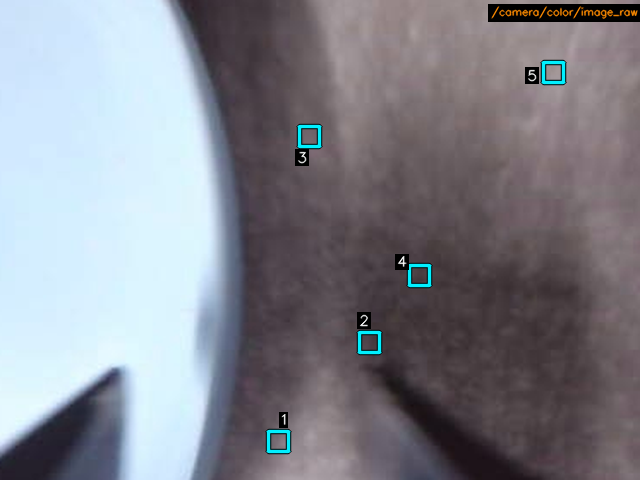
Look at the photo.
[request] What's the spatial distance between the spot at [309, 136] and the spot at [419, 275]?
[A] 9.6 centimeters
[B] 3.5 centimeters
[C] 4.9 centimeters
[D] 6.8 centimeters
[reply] B
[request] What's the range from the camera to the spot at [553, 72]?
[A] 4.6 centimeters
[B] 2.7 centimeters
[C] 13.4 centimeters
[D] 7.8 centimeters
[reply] C
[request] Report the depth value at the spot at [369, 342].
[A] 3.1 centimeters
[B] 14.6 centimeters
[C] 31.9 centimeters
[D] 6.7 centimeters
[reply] B
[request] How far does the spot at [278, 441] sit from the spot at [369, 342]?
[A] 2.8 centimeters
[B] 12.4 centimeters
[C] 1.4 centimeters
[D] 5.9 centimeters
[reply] A
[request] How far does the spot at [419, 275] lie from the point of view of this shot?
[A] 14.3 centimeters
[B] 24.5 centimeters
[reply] A
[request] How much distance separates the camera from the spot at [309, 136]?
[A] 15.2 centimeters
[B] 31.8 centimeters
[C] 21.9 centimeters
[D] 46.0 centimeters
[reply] A
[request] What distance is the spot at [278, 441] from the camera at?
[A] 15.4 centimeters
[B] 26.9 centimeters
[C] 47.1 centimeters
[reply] A
